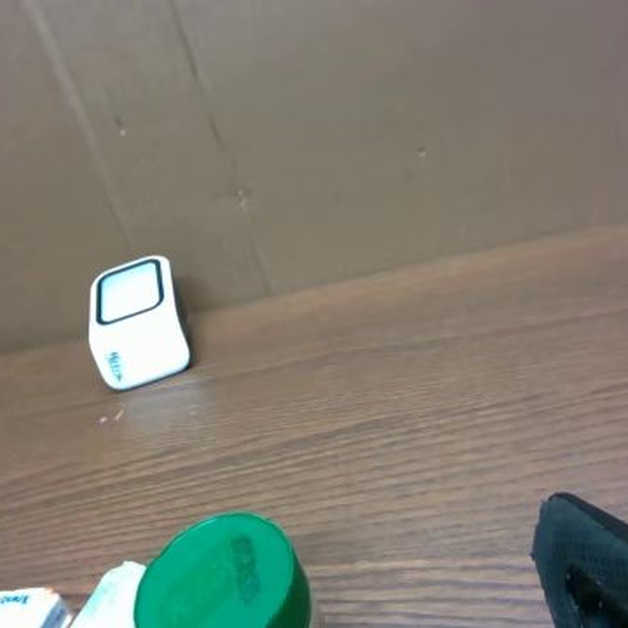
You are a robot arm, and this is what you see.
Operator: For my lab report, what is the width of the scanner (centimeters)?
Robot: 9.4 cm
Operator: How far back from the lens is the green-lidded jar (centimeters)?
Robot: 22.2 cm
